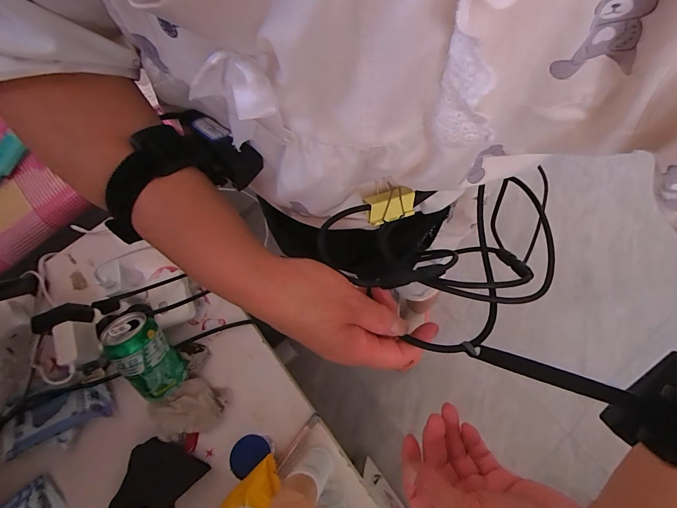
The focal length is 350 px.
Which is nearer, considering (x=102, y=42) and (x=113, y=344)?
(x=102, y=42)

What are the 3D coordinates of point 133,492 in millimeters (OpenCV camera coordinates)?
(-271, 316, 488)

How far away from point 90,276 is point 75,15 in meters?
0.509

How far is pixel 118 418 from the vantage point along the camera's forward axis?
527 millimetres

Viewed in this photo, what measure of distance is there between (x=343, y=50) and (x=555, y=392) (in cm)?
128.9

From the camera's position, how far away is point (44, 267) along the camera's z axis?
597 mm

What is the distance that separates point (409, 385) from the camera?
1178 millimetres

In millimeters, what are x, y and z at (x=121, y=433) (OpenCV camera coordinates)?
(-308, 253, 519)

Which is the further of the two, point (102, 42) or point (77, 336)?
point (77, 336)

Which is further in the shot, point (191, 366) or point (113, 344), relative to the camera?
point (191, 366)

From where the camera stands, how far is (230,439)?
0.503 metres

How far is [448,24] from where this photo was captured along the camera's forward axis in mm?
133

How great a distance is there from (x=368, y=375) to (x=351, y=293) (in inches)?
42.36

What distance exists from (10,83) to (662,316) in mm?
1648

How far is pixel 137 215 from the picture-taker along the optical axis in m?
0.225

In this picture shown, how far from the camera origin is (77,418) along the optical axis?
51.7cm

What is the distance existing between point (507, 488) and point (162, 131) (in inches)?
13.69

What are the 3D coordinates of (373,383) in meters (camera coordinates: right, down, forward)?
(0.125, 0.445, 1.217)

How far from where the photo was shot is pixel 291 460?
485 millimetres

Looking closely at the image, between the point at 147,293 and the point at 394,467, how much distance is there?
91.1cm

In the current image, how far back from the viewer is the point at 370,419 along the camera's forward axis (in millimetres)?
1156

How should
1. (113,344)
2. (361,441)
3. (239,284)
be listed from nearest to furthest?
(239,284) < (113,344) < (361,441)

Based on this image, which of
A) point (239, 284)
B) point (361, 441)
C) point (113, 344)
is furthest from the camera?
point (361, 441)
